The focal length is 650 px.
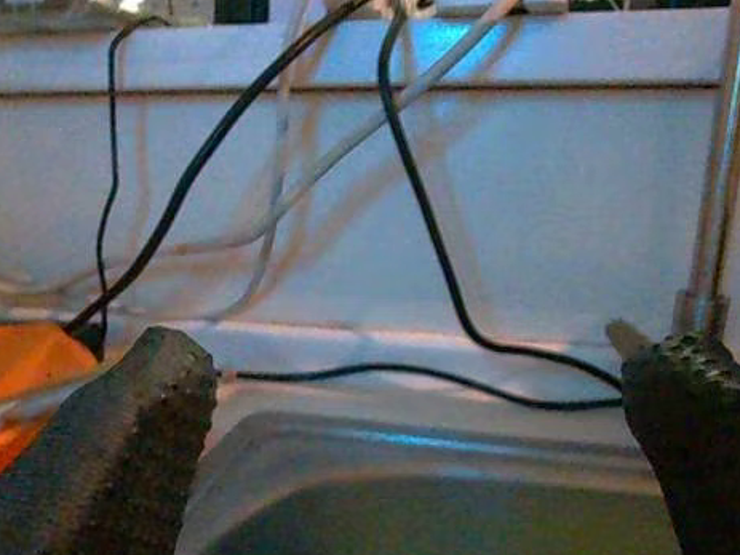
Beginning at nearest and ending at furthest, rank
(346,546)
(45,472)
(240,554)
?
(45,472)
(240,554)
(346,546)

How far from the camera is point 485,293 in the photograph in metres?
0.41

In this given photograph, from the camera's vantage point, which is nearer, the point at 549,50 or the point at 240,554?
the point at 240,554

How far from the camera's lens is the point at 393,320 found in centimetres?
44.0

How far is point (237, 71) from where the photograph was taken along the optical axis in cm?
40.3

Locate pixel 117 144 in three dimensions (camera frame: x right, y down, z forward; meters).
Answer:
(-0.171, -0.089, 0.438)

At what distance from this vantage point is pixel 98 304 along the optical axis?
1.323ft

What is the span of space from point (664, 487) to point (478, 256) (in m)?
0.32

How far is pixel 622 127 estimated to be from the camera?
36.3 cm

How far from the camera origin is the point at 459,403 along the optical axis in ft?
1.36

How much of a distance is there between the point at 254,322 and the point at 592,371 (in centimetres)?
23.4

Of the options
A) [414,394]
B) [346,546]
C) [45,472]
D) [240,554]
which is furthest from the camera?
[414,394]

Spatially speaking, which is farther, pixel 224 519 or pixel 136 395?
pixel 224 519

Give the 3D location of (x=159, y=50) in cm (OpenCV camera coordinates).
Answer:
(-13.4, -14.3, 41.3)

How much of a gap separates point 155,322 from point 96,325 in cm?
4.1

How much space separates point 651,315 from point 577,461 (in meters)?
0.10

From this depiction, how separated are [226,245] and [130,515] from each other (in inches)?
13.25

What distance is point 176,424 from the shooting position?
83 millimetres

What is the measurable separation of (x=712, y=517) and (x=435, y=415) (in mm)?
329

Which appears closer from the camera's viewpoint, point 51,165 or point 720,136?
point 720,136

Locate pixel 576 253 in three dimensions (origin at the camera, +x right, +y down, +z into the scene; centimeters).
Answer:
(12.4, -1.4, 38.6)

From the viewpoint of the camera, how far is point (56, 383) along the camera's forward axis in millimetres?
292

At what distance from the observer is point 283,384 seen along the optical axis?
17.51 inches
